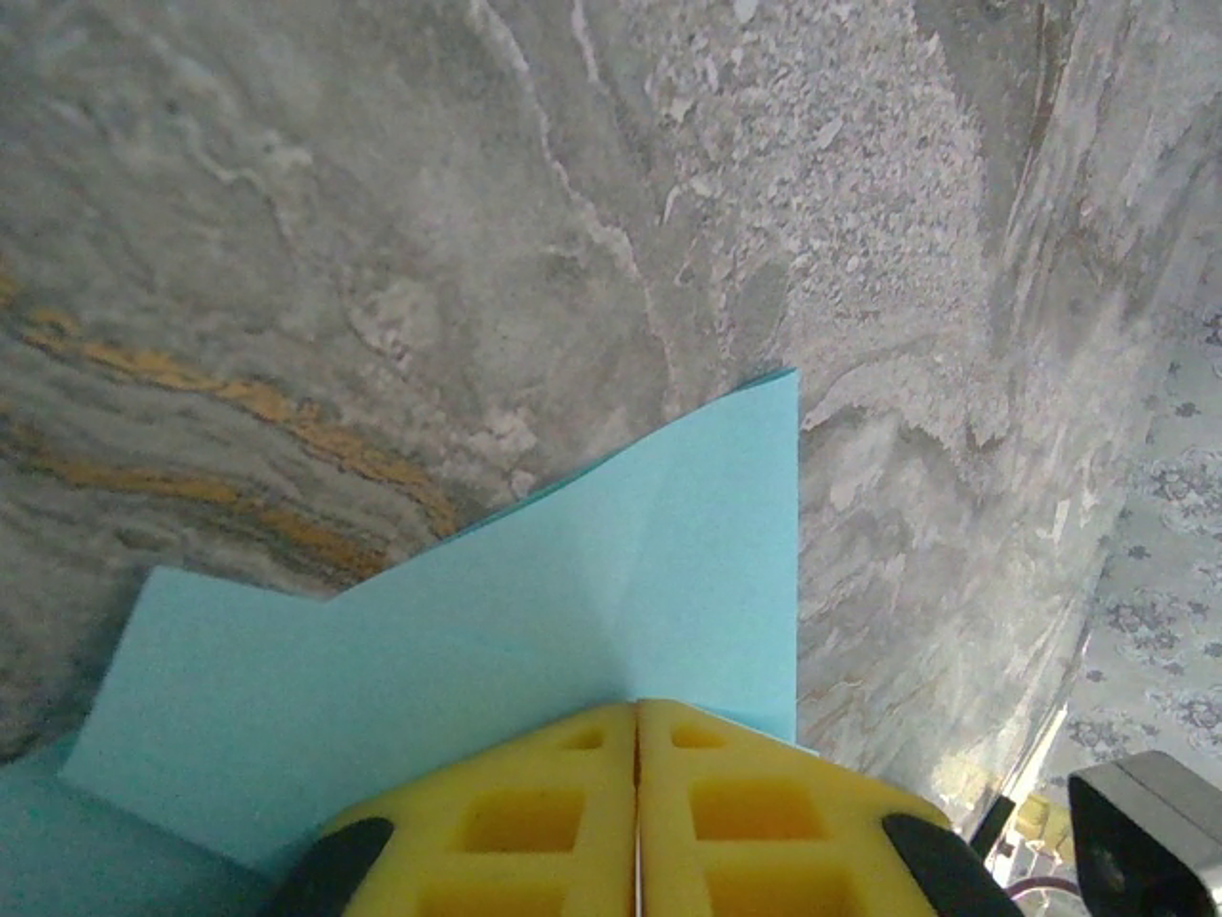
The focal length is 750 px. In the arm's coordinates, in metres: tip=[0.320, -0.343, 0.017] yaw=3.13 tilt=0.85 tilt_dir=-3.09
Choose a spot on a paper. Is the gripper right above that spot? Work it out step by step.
Paper: pixel (256, 711)
Spot straight below the gripper: (614, 730)
Offset right in the image: about -0.040 m
Offset up in the image: about 0.031 m
Image right, in the arm's axes = (cos(yaw), sin(yaw)) = (cos(3.13), sin(3.13)) = (-1.000, 0.012)
Image up, in the arm's axes = (-sin(yaw), cos(yaw)) = (-0.012, -1.000)
Move = offset right * image right + offset up * image up = -0.040 * (-1.000, 0.012) + 0.031 * (-0.012, -1.000) = (0.040, -0.031) m
New position = tip + move = (0.320, -0.343) + (0.040, -0.031) = (0.360, -0.374) m
Length of the move = sqrt(0.040^2 + (-0.031)^2) = 0.051 m
Lined up (within 0.02 m)? 0.051 >= 0.02, so no
